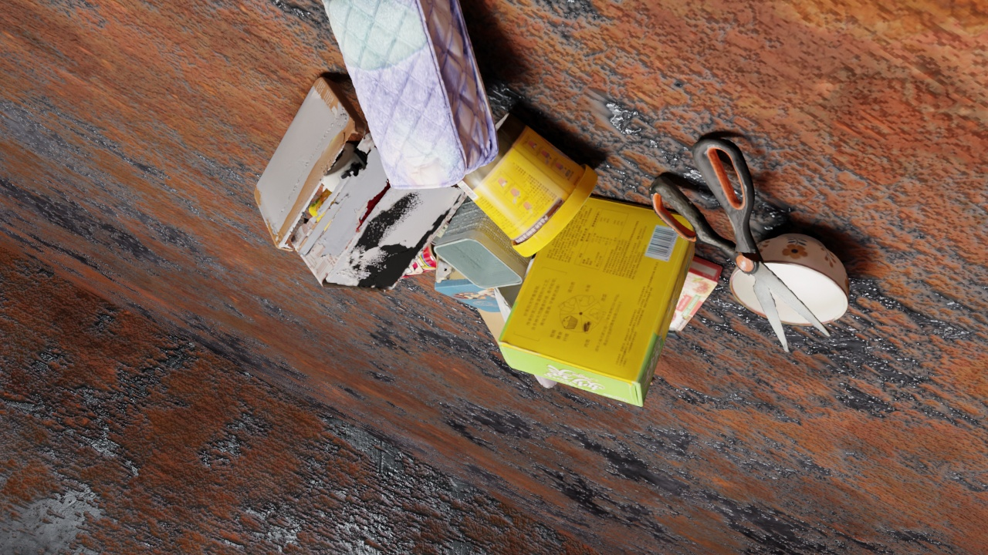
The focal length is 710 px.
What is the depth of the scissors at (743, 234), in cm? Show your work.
Opposite edges: (693, 151), (787, 349)
Actual span across the line of sight ≈ 21.1 cm
Apparent span = sqrt((787 - 693)^2 + (349 - 151)^2) = 219 px
Distance from the camera = focal length * actual span / apparent span = 710 * 21.1 / 219 = 68.4 cm
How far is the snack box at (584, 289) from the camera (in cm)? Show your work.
Opposite edges: (627, 204), (569, 386)
Actual span across the line of sight ≈ 21.0 cm
Apparent span = sqrt((627 - 569)^2 + (386 - 204)^2) = 191 px
Distance from the camera = focal length * actual span / apparent span = 710 * 21.0 / 191 = 78.1 cm
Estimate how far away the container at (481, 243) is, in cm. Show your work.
Opposite edges: (452, 216), (520, 284)
Actual span across the line of sight ≈ 11.5 cm
Apparent span = sqrt((520 - 452)^2 + (284 - 216)^2) = 96 px
Distance from the camera = focal length * actual span / apparent span = 710 * 11.5 / 96 = 85.1 cm
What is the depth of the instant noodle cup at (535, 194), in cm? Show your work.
Opposite edges: (496, 126), (593, 190)
Actual span across the line of sight ≈ 12.3 cm
Apparent span = sqrt((593 - 496)^2 + (190 - 126)^2) = 116 px
Distance from the camera = focal length * actual span / apparent span = 710 * 12.3 / 116 = 75.3 cm
